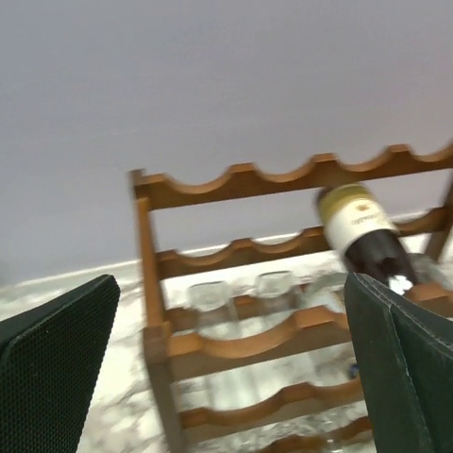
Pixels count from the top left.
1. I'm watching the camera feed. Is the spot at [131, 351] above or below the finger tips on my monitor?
The spot at [131, 351] appears below the finger tips in the photo.
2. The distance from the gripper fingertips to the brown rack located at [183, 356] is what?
The separation between the fingertips and the brown rack located at [183, 356] measures 144 mm.
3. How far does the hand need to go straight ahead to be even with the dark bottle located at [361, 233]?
The forward offset of the dark bottle located at [361, 233] from the gripper's fingertips along the approach axis is 217 mm.
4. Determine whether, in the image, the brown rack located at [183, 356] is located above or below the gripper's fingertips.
In the image, the brown rack located at [183, 356] is below the gripper's fingertips.
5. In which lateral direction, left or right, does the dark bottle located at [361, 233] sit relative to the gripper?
Relative to the gripper, the dark bottle located at [361, 233] is on the right.
